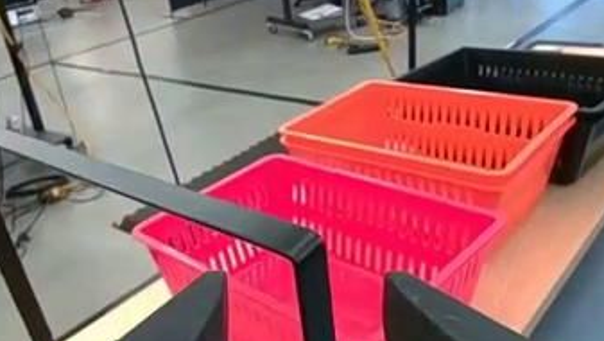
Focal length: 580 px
Operator: From the camera's point of view, is the spot at [171, 255] or the spot at [181, 42] farther away?
[a] the spot at [181, 42]
[b] the spot at [171, 255]
Robot: a
Operator: Please identify which of the spot at [576, 239] and the spot at [194, 61] is nearest the camera.
[a] the spot at [194, 61]
[b] the spot at [576, 239]
Robot: b
Operator: Can you measure the spot at [181, 42] to the spot at [194, 61]?
[a] 0.7 m
[b] 0.3 m
Robot: a
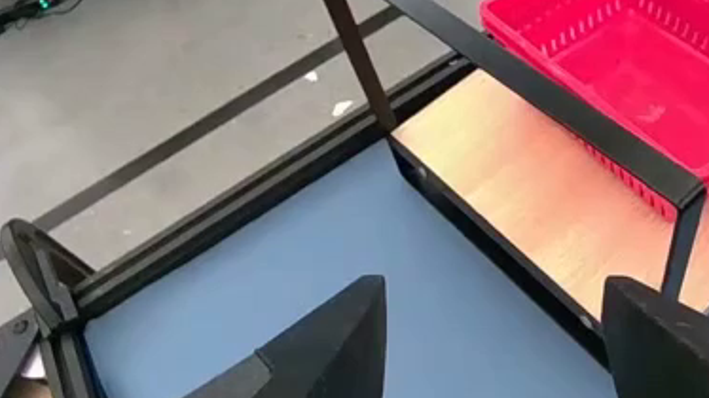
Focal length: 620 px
Operator: From the camera's point of view, is the spot at [46, 14] or the spot at [459, 108] farther away?
[a] the spot at [46, 14]
[b] the spot at [459, 108]
Robot: a
Operator: Please identify which of the spot at [660, 116] and the spot at [127, 182] is nearest the camera.
[a] the spot at [660, 116]
[b] the spot at [127, 182]
Robot: a
Operator: Can you measure the spot at [127, 182] to the spot at [423, 190]?
[a] 0.8 m
[b] 1.4 m
[c] 0.4 m
[d] 2.6 m
Robot: b
